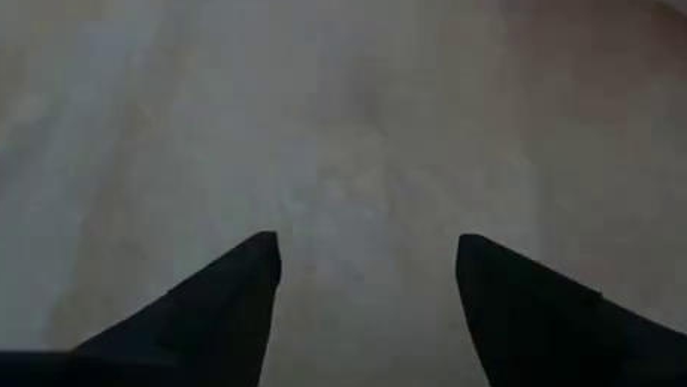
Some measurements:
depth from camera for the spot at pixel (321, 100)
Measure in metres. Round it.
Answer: It's 0.17 m away.
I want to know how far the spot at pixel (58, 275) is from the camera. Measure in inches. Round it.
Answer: Roughly 6 in.
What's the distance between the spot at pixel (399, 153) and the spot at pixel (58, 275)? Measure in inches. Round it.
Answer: About 4 in, straight-line.
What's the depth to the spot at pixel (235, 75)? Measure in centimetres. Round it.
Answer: Looks like 17 cm.
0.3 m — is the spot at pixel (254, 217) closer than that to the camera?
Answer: yes
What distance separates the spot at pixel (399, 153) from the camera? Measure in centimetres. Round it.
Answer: 16 cm or so.
